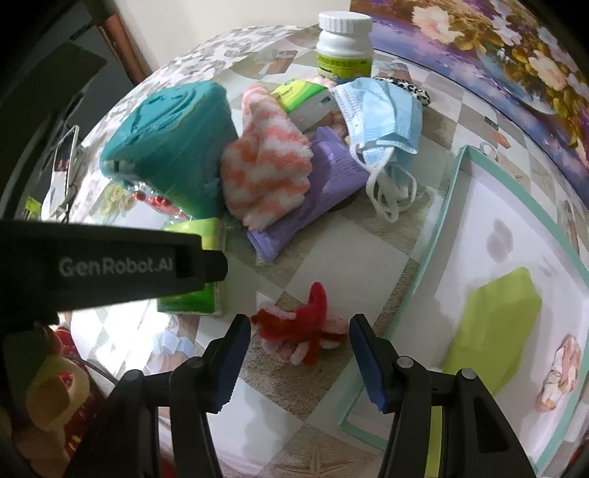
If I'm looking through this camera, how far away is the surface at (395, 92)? It's roughly 13.0 centimetres from the lens.
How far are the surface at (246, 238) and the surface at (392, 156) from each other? It comes to 11.7 centimetres.
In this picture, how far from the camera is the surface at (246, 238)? Looks like 16.2 centimetres.
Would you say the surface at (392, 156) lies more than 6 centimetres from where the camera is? Yes.
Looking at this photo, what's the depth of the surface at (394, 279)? Approximately 14.4 centimetres.
